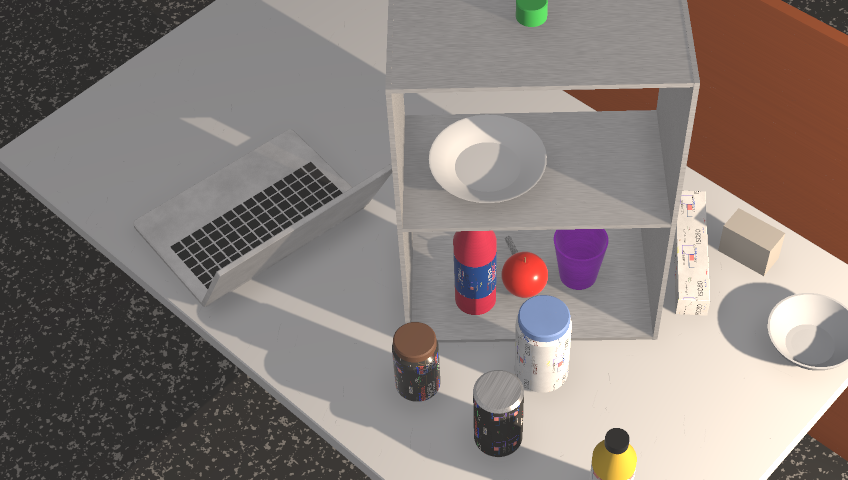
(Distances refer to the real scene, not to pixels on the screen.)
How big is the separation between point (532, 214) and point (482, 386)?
232 millimetres

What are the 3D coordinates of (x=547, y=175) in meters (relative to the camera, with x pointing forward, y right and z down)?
(1.834, 0.163, -0.085)

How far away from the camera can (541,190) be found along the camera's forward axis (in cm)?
181.9

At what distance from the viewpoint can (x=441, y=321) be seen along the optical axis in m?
2.007

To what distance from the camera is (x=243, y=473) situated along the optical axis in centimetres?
268.9

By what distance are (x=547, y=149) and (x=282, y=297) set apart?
468 mm

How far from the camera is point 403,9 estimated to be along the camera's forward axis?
1.669m

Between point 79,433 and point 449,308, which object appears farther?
point 79,433

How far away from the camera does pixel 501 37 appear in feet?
5.356

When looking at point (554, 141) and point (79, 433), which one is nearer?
point (554, 141)

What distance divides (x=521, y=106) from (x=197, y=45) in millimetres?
574

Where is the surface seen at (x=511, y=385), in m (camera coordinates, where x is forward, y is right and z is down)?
(1.800, 0.113, 0.188)

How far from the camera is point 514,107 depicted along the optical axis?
2.272 m

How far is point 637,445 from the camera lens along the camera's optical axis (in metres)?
1.877

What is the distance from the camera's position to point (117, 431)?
2.758 metres

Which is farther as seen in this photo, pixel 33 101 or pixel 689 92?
pixel 33 101

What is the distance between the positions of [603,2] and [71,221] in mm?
949
